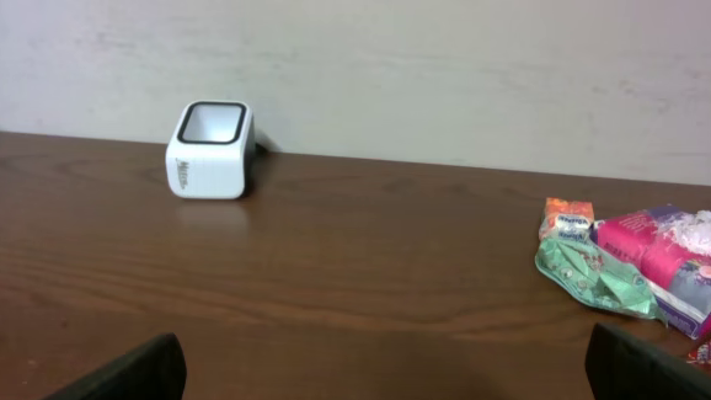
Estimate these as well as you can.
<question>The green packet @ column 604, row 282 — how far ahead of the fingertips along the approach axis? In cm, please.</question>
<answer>21.2 cm</answer>
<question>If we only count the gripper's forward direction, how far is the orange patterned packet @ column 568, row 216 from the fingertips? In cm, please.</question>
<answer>33.0 cm</answer>
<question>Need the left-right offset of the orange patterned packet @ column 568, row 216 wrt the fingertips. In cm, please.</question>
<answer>20.8 cm right</answer>
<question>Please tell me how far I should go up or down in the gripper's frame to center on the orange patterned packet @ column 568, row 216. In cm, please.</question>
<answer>10.7 cm down</answer>
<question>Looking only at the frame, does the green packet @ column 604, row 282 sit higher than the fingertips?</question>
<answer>yes</answer>
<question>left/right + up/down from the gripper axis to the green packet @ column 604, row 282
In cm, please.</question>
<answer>19.0 cm right, 11.6 cm down</answer>
